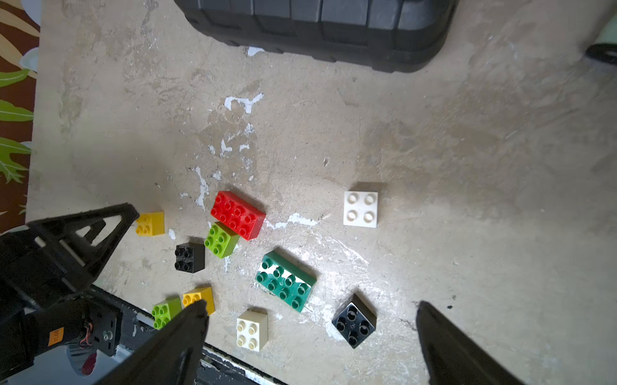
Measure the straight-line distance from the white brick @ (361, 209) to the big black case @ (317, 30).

Just about 6.0 inches.

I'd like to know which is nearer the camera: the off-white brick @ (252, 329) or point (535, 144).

Point (535, 144) is closer.

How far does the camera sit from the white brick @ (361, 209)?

Maybe 8.3 inches.

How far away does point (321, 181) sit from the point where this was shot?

Maybe 9.7 inches.

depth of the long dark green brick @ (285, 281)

Depth: 9.2 inches.

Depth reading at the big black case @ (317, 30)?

That's 7.2 inches.

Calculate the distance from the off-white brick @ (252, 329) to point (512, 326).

roughly 10.0 inches

